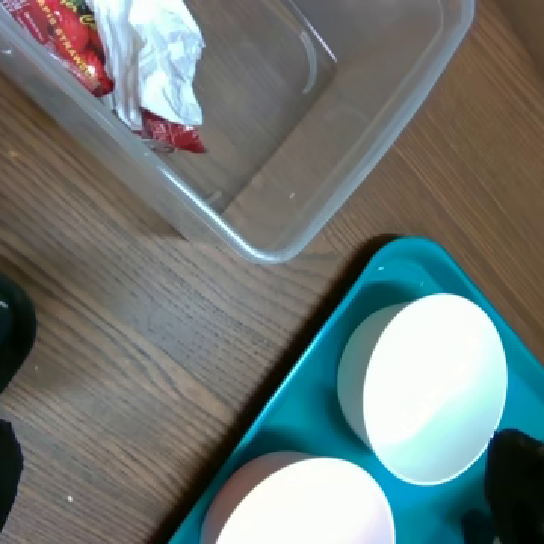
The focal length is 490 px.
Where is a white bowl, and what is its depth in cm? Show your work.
Pixel: (422, 380)
Edges: (401, 304), (450, 478)
Apparent size = sqrt((450 - 401)**2 + (478 - 304)**2) = 181 px
Actual size ~ 11.8 cm
Depth = focal length * actual size / apparent size = 490 * 11.8 / 181 = 31.9 cm
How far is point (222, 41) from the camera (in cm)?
29.1
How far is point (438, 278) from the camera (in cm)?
36.1
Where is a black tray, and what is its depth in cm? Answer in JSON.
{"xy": [8, 325], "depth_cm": 24.1}
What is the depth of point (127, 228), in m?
0.270
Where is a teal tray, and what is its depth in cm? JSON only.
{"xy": [411, 271], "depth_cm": 35.2}
